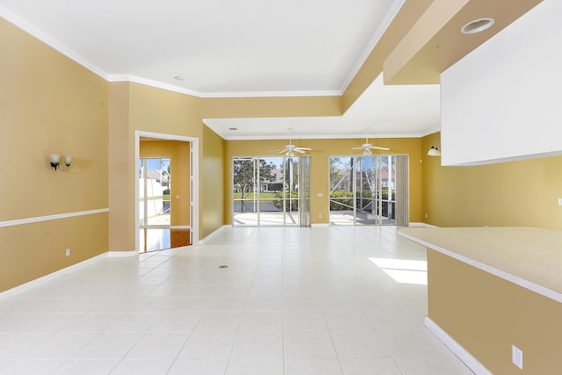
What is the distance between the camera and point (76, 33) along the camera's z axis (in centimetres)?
375

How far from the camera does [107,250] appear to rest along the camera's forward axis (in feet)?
16.7

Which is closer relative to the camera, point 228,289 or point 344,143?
point 228,289

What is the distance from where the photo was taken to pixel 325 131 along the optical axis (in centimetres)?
790

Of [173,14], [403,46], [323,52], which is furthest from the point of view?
[323,52]

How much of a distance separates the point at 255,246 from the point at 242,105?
311 cm

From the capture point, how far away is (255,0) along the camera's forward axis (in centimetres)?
306

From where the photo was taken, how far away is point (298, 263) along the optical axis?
183 inches

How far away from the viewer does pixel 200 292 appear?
11.2ft

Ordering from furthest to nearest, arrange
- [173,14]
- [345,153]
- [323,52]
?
[345,153] → [323,52] → [173,14]

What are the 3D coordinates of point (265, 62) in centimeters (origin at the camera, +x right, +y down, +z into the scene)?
(-25, -207, 457)

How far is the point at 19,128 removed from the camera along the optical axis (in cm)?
336

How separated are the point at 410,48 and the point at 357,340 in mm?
2388

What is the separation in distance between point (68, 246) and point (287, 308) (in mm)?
3517

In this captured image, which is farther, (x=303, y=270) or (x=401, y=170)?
(x=401, y=170)

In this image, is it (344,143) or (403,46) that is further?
(344,143)

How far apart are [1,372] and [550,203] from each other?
682 centimetres

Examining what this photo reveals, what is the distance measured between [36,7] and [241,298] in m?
4.12

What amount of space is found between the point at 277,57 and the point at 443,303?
12.9ft

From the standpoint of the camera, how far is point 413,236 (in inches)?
83.3

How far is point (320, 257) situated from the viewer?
497cm

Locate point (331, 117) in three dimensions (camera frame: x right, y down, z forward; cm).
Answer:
(112, -156, 613)

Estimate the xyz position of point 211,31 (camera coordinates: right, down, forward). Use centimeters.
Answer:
(-93, -208, 367)
